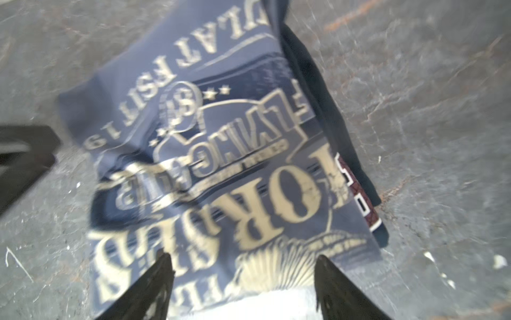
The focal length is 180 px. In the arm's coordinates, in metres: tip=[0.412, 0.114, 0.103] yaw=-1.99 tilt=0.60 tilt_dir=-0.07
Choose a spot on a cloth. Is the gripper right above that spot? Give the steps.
Cloth: pixel (189, 159)
Going straight down, the gripper lands at: (265, 220)
Offset right in the image ≈ -0.058 m
Offset up in the image ≈ 0.056 m
Image right, in the arm's axes = (cos(yaw), sin(yaw)) = (cos(-1.99), sin(-1.99)) = (-0.407, -0.913)
Image up, in the arm's axes = (-sin(yaw), cos(yaw)) = (0.913, -0.407)
Move = offset right × image right + offset up × image up = -0.058 × (-0.407, -0.913) + 0.056 × (0.913, -0.407) = (0.075, 0.030) m
Goal = tip + move = (0.412, 0.114) + (0.075, 0.030) = (0.487, 0.144) m
Distance to move = √(0.075² + 0.030²) = 0.081 m
Lined up (within 0.02 m)? 0.081 ≥ 0.02, so no
